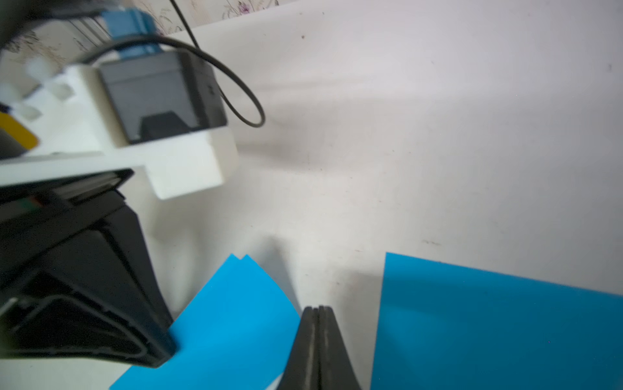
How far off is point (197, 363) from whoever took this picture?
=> 4.8 inches
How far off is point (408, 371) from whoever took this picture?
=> 3.8 inches
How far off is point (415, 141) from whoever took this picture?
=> 5.8 inches
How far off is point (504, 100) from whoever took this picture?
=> 5.5 inches
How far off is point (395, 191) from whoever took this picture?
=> 5.3 inches
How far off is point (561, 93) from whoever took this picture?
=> 5.2 inches
